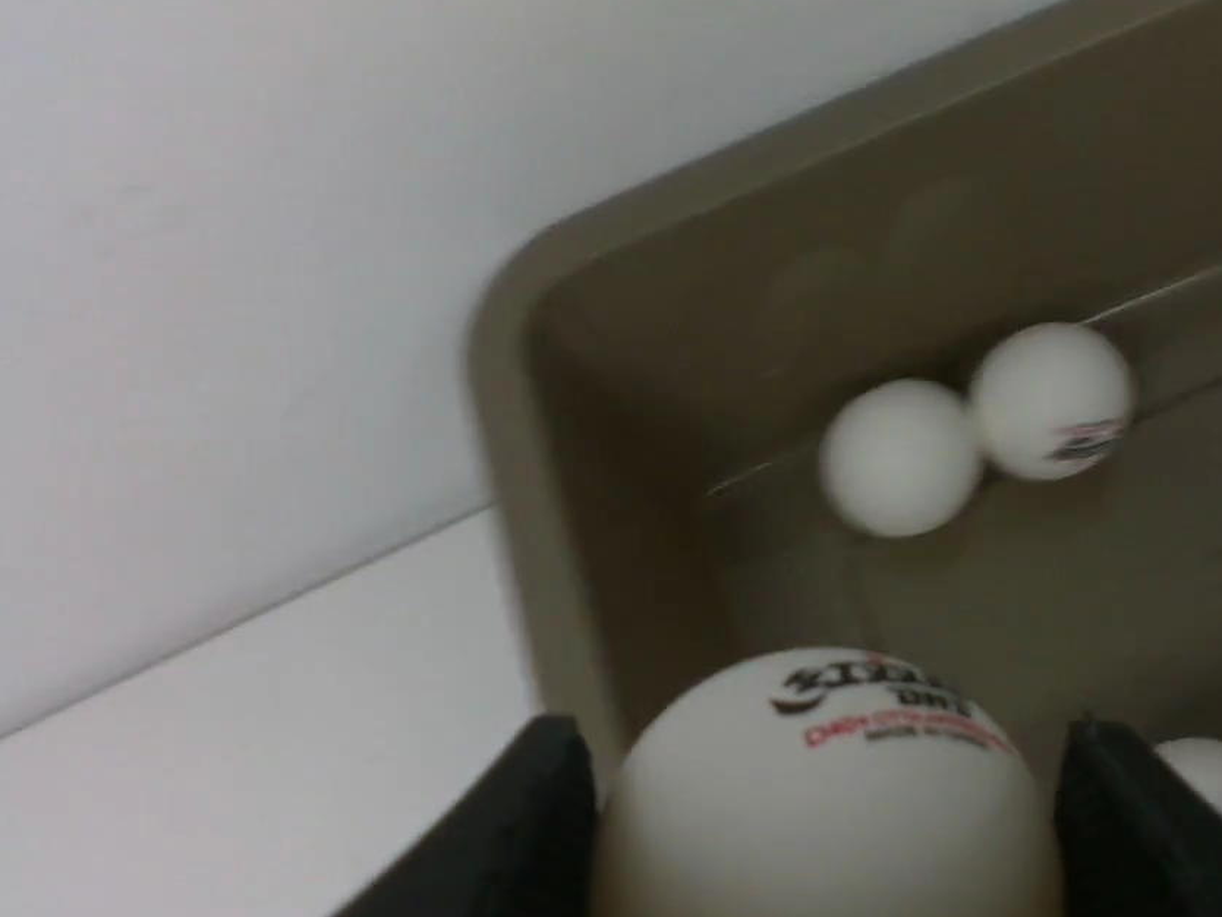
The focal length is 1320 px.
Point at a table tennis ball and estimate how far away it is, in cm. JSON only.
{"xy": [831, 864], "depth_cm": 9.7}
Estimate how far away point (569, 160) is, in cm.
28.4
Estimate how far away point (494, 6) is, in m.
0.246
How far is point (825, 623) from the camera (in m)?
0.345
